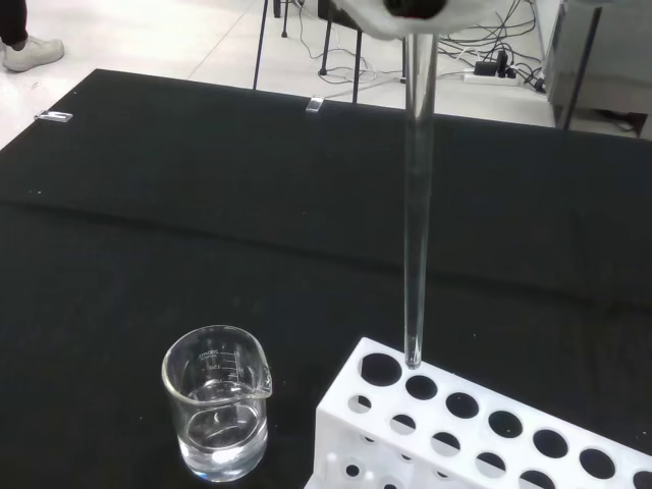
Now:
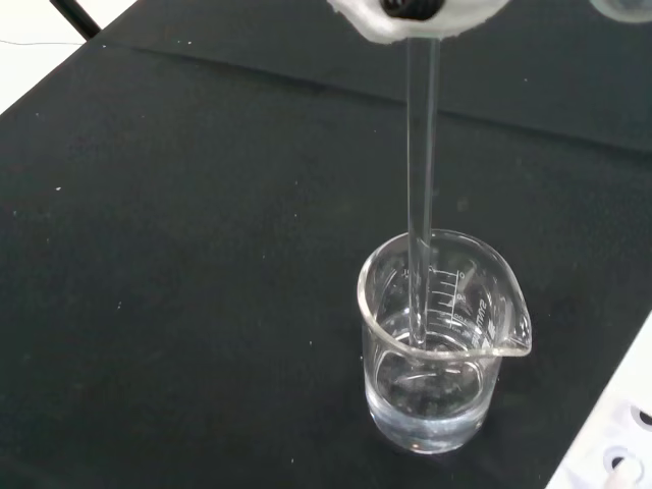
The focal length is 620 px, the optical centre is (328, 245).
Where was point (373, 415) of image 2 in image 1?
[188, 466]
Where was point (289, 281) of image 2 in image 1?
[125, 376]
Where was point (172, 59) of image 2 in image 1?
[25, 208]
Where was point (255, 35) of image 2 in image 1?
[95, 185]
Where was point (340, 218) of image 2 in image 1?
[165, 324]
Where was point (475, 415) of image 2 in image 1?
[252, 448]
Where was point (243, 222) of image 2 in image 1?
[88, 334]
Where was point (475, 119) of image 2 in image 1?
[267, 243]
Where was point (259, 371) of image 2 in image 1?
[101, 445]
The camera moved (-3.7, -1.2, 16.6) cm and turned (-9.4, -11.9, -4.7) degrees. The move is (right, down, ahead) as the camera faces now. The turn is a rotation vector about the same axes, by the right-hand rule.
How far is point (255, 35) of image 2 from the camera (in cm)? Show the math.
Match in image 1: (95, 185)
Lens distortion: small
With the camera's turn undone = (95, 185) rotated by (9.4, 11.9, 4.7) degrees = (238, 72)
Disparity in y = 72 - 35 = 37 px
Pixels from centre = 72 - 245 = -173 px
Depth = (focal length × move down - pixels from centre × move ahead) / disparity = (620 × (-1.2) - (-173) × 16.6) / 37 = (-744 - (-2871.8)) / 37 = 2127.8 / 37 = 57.5 cm
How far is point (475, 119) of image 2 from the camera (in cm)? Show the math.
Match in image 1: (267, 243)
Lens distortion: small
With the camera's turn undone = (267, 243) rotated by (9.4, 11.9, 4.7) degrees = (401, 140)
Disparity in x = 401 - 475 = -74 px
Pixels from centre = 401 - 328 = 73 px
Depth = (focal length × move right - pixels from centre × move ahead) / disparity = (620 × (-3.7) - 73 × 16.6) / (-74) = (-2294 - 1211.8) / (-74) = -3505.8 / (-74) = 47.4 cm
